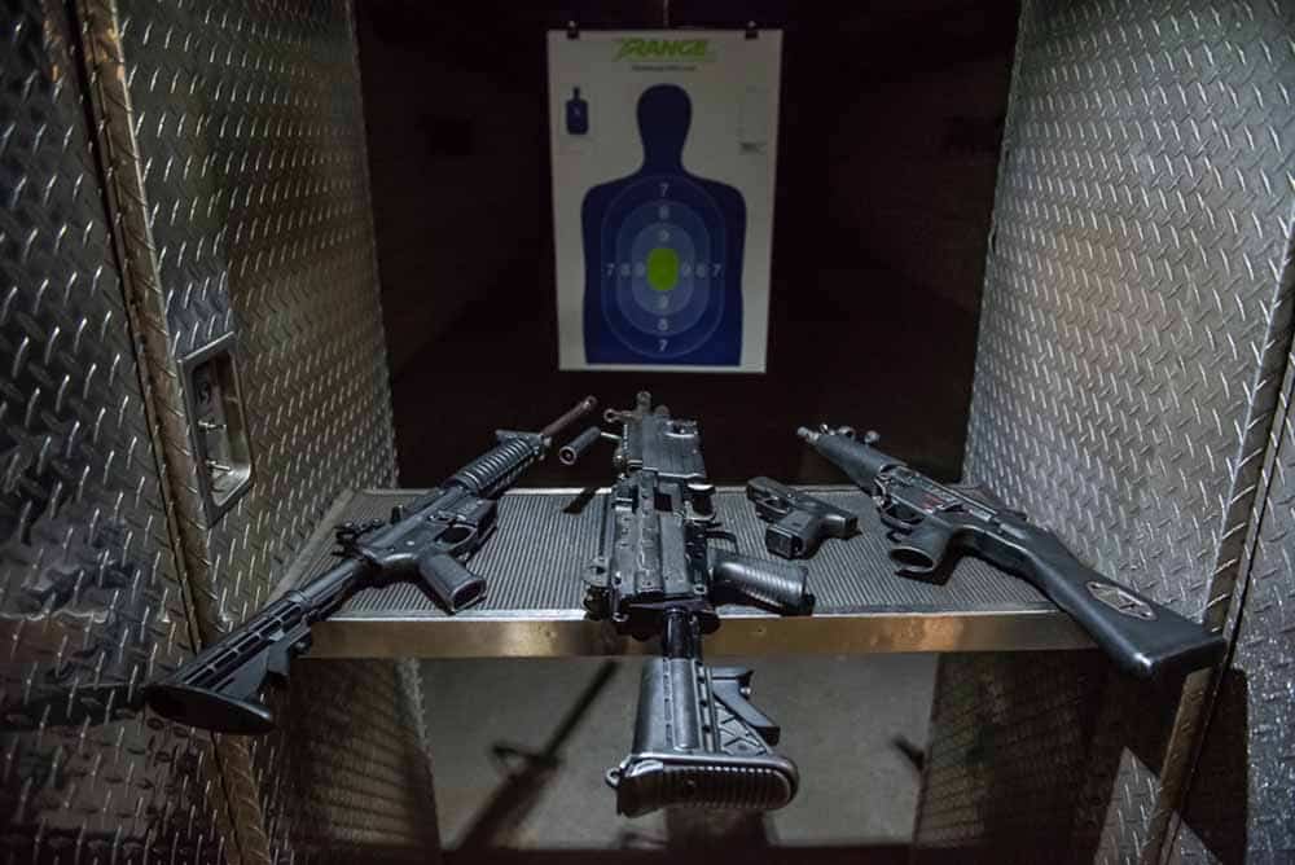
Could you estimate how far the metal shelf is from the camera? Write numbers in words. Ninety-eight centimetres
Would a 3.3 centimetres slot accommodate the pistol grip seen at (764,582) widthwise? Yes or no? No
Measure the pistol grip seen at (764,582) for me, longest side. Write numbers in words. Eleven centimetres
Along its longest axis, how long is the metal shelf? Write numbers in words. Eighty-five centimetres
Please report the distance between the lens and the rifle with black stock seen at (363,563). Write numbers in words. One hundred two centimetres
